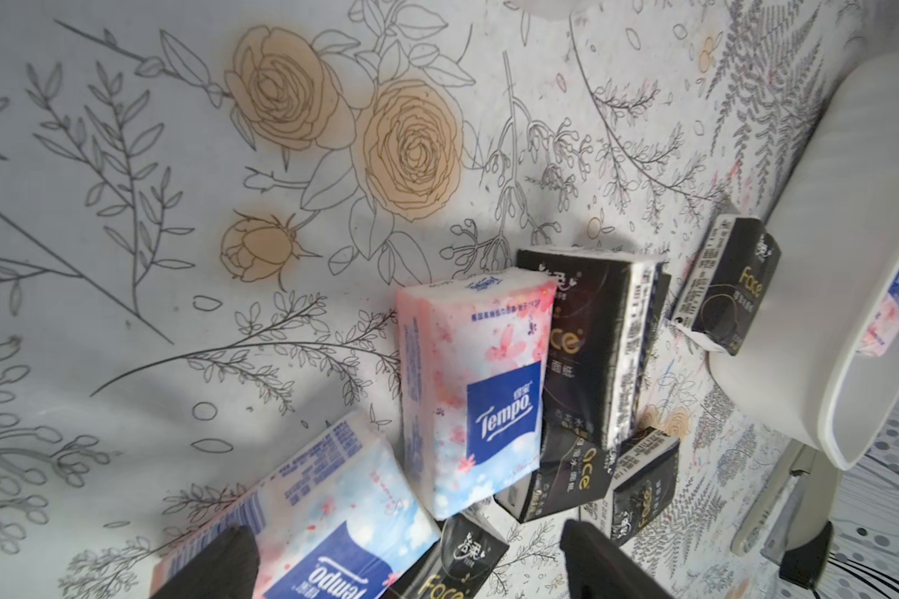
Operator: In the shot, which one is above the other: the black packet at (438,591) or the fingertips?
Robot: the fingertips
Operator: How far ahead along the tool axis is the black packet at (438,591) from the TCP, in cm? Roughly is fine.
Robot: roughly 2 centimeters
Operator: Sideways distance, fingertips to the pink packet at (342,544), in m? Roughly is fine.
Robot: 0.02 meters to the left
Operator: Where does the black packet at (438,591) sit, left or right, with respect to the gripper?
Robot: right
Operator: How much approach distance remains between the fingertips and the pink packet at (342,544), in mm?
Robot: roughly 9 millimeters
